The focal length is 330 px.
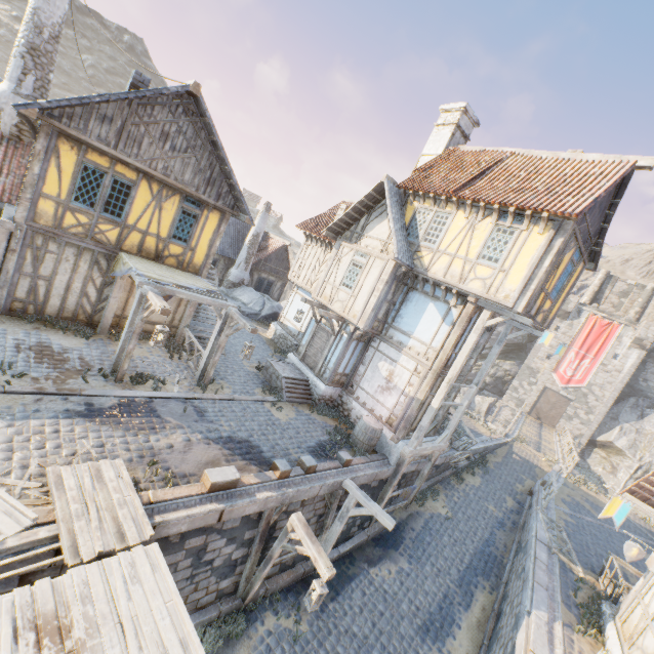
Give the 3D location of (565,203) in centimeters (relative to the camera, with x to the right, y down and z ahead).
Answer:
(710, -368, 978)

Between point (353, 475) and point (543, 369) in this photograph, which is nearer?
point (353, 475)

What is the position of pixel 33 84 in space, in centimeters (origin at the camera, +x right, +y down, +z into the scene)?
(-1052, -868, 1174)

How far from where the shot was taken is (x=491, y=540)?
47.7 ft

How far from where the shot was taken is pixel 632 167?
1043cm

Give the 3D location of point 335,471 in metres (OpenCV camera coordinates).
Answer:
(0.27, 4.51, 10.27)

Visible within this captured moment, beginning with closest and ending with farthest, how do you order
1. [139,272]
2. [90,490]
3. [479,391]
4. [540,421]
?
[90,490], [139,272], [540,421], [479,391]

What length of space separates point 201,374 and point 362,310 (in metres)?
6.69

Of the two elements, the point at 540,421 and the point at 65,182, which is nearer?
the point at 65,182

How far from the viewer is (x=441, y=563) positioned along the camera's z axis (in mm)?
12619

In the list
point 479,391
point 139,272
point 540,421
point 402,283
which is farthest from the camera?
point 479,391

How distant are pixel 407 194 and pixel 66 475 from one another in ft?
45.9

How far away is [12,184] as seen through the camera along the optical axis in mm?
11386

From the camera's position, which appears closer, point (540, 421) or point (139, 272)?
point (139, 272)

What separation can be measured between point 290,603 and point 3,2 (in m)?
117

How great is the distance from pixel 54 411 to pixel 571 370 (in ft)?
149

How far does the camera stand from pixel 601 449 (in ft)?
117

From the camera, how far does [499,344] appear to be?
43.4 ft

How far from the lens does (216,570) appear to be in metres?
7.84

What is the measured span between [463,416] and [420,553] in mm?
13767

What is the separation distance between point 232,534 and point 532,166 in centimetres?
1537

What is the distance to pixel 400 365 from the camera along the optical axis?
13165 mm

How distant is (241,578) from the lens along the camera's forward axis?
8492 mm
